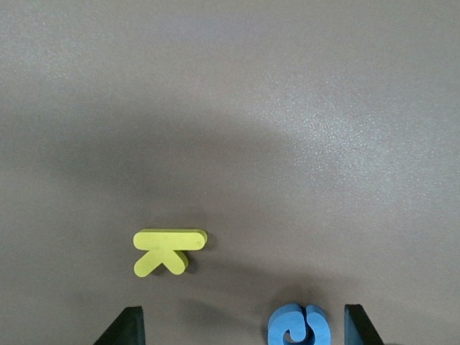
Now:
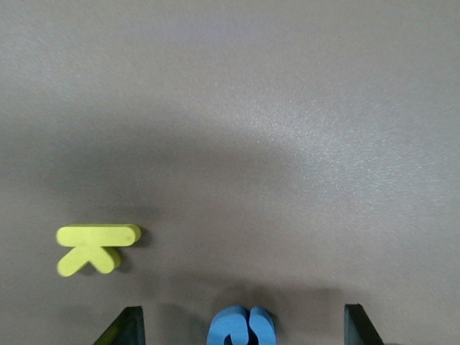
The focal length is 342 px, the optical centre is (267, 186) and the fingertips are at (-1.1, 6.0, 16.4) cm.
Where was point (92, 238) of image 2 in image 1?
[165, 243]
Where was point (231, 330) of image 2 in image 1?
[290, 326]
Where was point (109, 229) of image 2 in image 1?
[181, 235]
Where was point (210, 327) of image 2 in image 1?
[269, 323]
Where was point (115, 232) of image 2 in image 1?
[186, 237]
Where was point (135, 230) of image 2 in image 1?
[203, 235]
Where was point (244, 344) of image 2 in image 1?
[302, 338]
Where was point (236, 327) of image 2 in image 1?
[294, 323]
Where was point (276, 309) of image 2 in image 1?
[328, 306]
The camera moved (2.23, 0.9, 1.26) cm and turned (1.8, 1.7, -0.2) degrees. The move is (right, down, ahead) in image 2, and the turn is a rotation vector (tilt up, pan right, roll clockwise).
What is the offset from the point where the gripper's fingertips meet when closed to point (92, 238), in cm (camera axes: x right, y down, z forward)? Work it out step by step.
In image 1: (165, 243)
Lens distortion: small
Corrected for the turn = (165, 243) rotated by (-1.8, -1.7, 0.2) degrees = (153, 254)
Shift in x = 153 − 92 = 61 px
Pixels from centre = 153 − 267 = -114 px
Depth = (focal length × move right − pixels from centre × move ahead) ÷ shift = (342 × 2.23 − (-114) × 1.26) ÷ 61 = (762.66 − (-143.64)) ÷ 61 = 906.3 ÷ 61 = 14.9 cm
Right of the camera = (x − centre x) × depth ÷ focal length = (92 − 267) × 14.9 ÷ 342 = -7.6 cm
Down from the camera = (y − centre y) × depth ÷ focal length = (238 − 186) × 14.9 ÷ 342 = 2.3 cm
Offset = (right, down, depth) − fingertips = (-7.6, 2.3, 14.9) − (-1.1, 6.0, 16.4) = (-6.5, -3.7, -1.5) cm
If I closed now, would that point be between the fingertips? no
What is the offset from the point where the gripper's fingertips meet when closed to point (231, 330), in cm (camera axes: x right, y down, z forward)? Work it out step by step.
In image 1: (290, 326)
Lens distortion: small
Corrected for the turn = (290, 326) rotated by (-1.8, -1.7, 0.2) degrees = (280, 339)
Shift in x = 280 − 231 = 49 px
Pixels from centre = 280 − 267 = 13 px
Depth = (focal length × move right − pixels from centre × move ahead) ÷ shift = (342 × 2.23 − 13 × 1.26) ÷ 49 = (762.66 − 16.38) ÷ 49 = 746.28 ÷ 49 = 15.2 cm
Right of the camera = (x − centre x) × depth ÷ focal length = (231 − 267) × 15.2 ÷ 342 = -1.6 cm
Down from the camera = (y − centre y) × depth ÷ focal length = (330 − 186) × 15.2 ÷ 342 = 6.4 cm
Offset = (right, down, depth) − fingertips = (-1.6, 6.4, 15.2) − (-1.1, 6.0, 16.4) = (-0.5, 0.4, -1.2) cm
If I closed now, would that point be between the fingertips? yes
